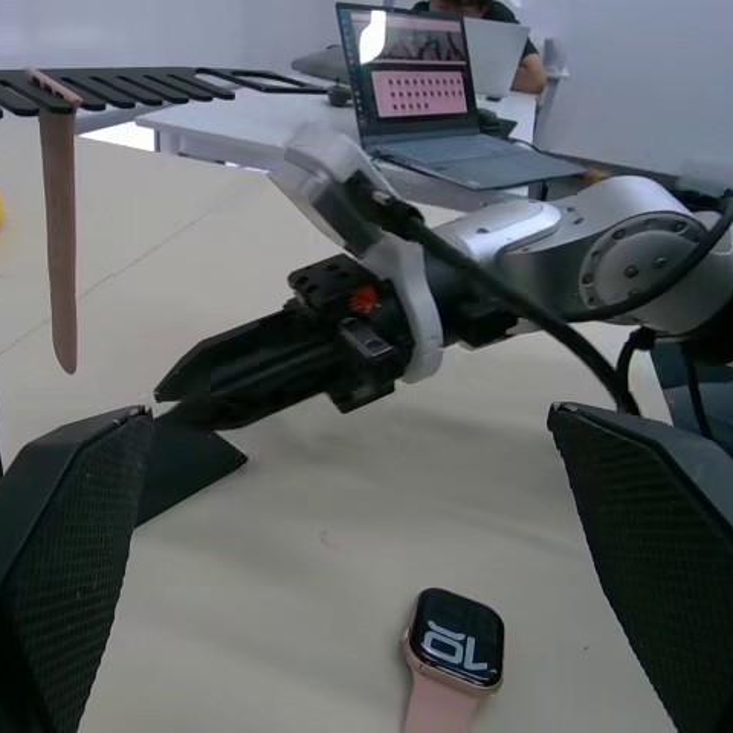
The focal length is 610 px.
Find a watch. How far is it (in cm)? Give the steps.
Position in the image: (455, 634)
Opposite edges: (406, 660), (503, 660)
Apparent size = 503 − 406 = 97 px
True size ≈ 3.5 cm
Distance from the camera = focal length × true size / apparent size = 610 × 3.5 / 97 = 22.0 cm
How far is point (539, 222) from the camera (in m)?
0.26
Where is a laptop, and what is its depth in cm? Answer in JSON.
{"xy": [408, 67], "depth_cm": 98.3}
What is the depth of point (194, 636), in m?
0.22
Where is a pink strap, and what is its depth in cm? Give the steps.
Position in the image: (439, 709)
Opposite edges: (410, 702), (473, 712)
Apparent size = √((473 − 410)² + (712 − 702)²) = 64 px
True size ≈ 2.2 cm
Distance from the camera = focal length × true size / apparent size = 610 × 2.2 / 64 = 21.0 cm
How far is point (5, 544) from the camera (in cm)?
6.1
